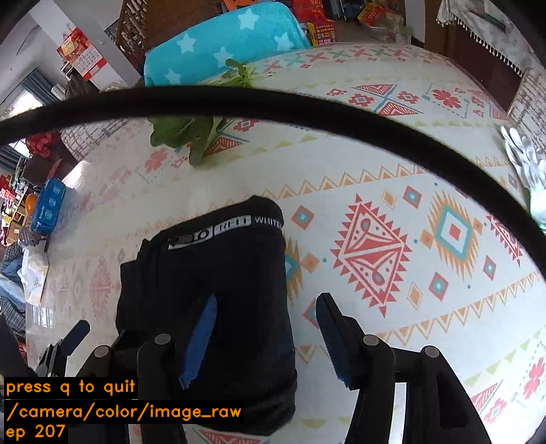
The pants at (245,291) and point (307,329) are 2.8 inches apart.
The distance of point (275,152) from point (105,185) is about 15.7 inches.
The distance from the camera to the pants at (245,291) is 5.4 inches.
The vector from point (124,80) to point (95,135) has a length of 78.8 inches.
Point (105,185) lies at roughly 15.2 inches from the camera.
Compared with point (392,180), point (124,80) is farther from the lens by 56.5 inches.
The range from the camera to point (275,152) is 10.3 inches.
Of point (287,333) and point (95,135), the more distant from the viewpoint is point (95,135).
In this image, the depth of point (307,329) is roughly 6.5 inches.
